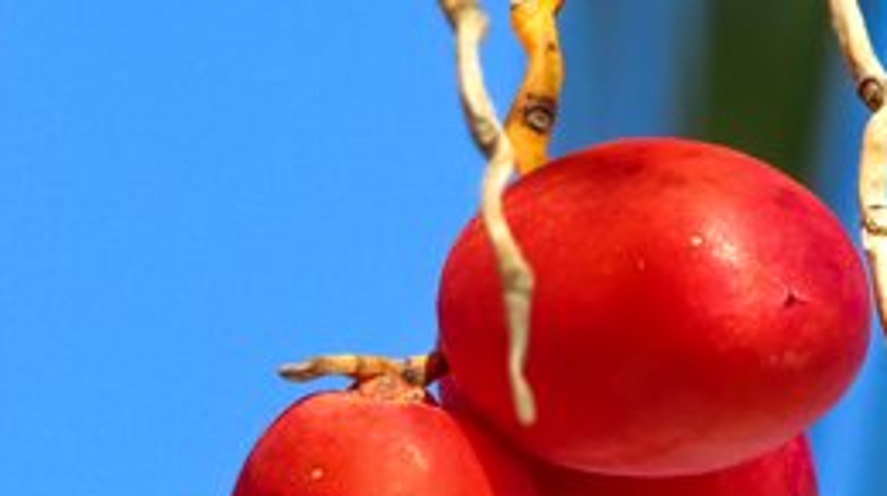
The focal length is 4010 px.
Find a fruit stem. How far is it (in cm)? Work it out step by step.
Pixel: (368, 367)
Opposite edges: (279, 371), (443, 367)
Apparent size = sqrt((443 - 279)**2 + (371 - 367)**2) = 164 px
Real size ~ 1.3 cm
Depth = focal length * real size / apparent size = 4010 * 1.3 / 164 = 31.8 cm
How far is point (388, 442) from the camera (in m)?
0.296
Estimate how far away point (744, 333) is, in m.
0.293
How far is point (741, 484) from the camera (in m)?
0.324
